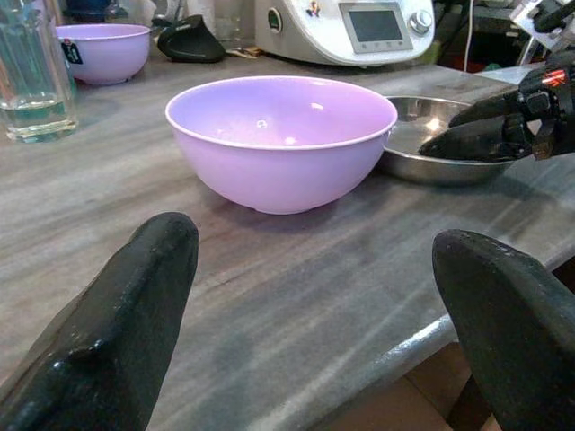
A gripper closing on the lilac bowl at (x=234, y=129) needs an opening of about 11.5 cm.
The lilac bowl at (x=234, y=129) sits 27.5 cm from the camera.
